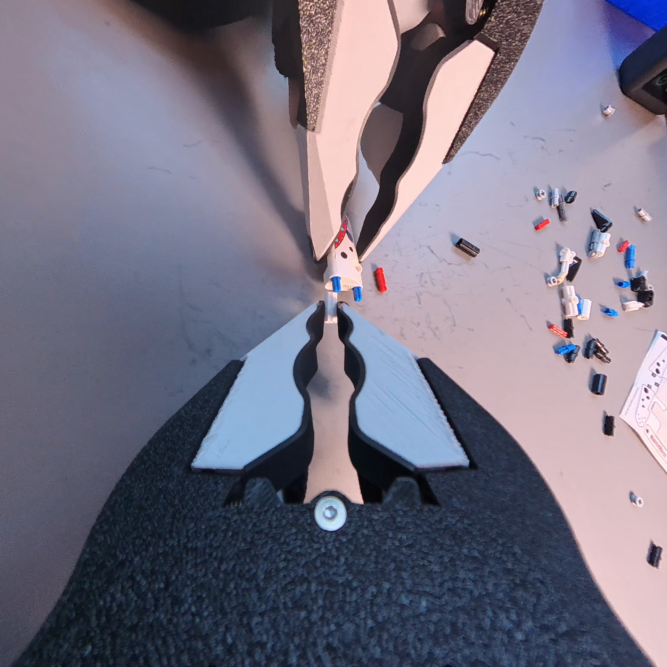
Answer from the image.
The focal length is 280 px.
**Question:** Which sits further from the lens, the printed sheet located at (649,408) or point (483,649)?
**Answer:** the printed sheet located at (649,408)

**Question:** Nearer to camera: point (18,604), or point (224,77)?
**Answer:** point (18,604)

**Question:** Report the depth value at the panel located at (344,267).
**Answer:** 6.1 inches

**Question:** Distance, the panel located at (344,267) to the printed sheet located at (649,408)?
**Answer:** 11.6 inches

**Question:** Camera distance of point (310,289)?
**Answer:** 6.5 inches

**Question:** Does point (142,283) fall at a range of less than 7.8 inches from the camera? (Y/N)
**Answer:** Y

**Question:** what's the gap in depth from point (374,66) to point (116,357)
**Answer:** 1.2 inches

